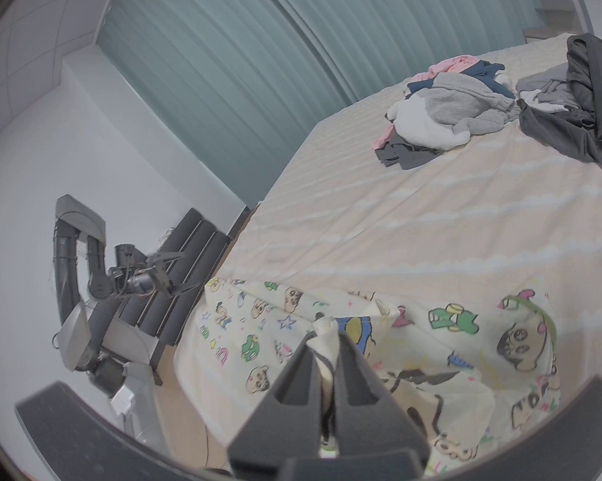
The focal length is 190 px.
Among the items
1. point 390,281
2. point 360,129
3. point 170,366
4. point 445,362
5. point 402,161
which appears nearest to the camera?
point 445,362

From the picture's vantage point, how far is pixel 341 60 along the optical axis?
926 millimetres

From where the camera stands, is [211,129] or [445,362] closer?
[445,362]

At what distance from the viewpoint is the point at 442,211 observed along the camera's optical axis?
0.225m

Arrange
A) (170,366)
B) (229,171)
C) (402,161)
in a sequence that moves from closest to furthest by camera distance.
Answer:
(402,161) → (170,366) → (229,171)

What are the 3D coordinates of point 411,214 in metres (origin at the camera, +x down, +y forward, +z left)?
(-0.038, 0.258, -0.164)

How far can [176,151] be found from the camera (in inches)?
67.94

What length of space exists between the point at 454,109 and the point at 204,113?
6.371ft

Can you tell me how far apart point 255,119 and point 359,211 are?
156.6 cm

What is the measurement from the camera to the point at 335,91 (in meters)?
1.108

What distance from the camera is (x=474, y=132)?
242 mm

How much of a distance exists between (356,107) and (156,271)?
3.813 feet

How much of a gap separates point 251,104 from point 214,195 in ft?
3.435

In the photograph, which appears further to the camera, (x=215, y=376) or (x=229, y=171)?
(x=229, y=171)

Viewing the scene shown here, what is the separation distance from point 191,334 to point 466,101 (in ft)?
2.674

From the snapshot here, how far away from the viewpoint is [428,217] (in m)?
0.236

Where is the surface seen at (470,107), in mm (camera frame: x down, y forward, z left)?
(-255, 238, -320)

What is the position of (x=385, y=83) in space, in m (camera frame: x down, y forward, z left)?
(-1.031, 0.967, -0.535)

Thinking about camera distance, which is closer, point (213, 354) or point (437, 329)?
point (437, 329)

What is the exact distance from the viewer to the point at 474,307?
14.0cm

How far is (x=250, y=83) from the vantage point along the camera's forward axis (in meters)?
1.214

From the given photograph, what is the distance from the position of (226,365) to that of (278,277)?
7.38 inches

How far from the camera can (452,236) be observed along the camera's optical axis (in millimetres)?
197
